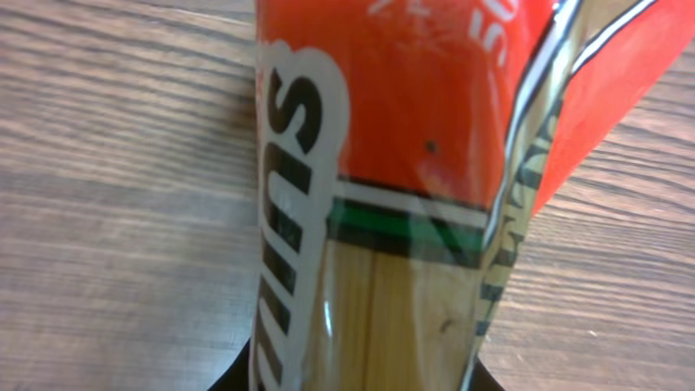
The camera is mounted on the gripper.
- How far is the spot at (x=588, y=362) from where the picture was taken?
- ~18.7cm.
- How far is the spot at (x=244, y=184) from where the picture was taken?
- ~15.1cm.
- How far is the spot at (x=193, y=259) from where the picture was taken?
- ~15.2cm.
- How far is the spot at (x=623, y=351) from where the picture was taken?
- ~18.9cm.
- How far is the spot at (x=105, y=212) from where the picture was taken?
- ~14.5cm.
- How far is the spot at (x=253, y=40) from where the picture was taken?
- ~14.5cm.
